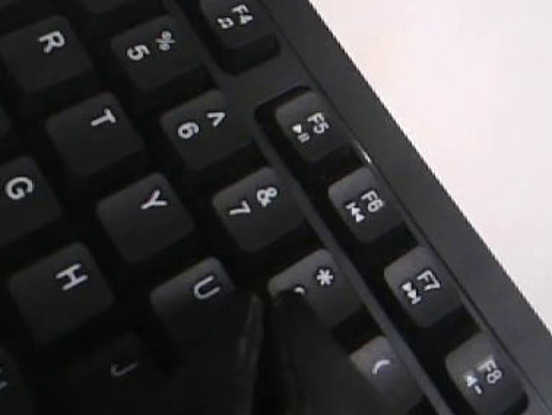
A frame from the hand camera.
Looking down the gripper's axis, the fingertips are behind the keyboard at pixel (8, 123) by 0.028 m.
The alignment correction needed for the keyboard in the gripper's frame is 0.046 m to the left and 0.037 m up.
